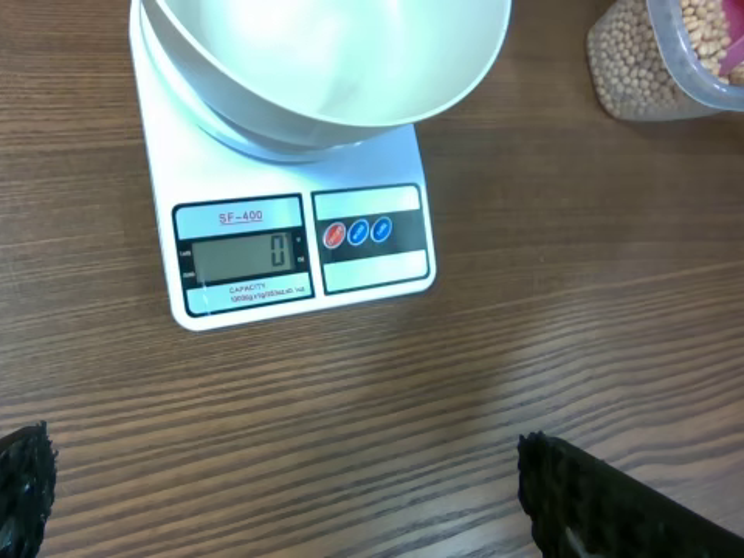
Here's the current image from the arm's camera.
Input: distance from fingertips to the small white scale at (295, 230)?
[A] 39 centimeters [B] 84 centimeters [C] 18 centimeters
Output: [C]
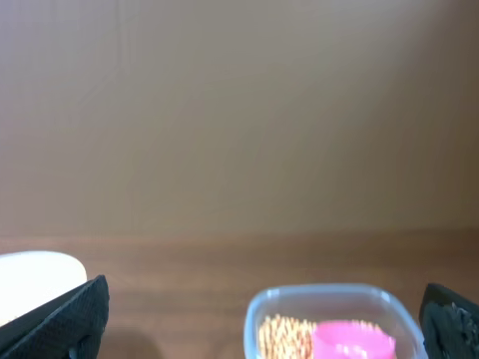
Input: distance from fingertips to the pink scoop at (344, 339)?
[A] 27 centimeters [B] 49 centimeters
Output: [A]
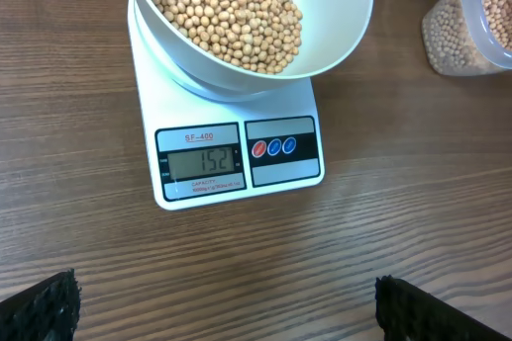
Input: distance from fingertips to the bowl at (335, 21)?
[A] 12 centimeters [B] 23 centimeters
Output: [B]
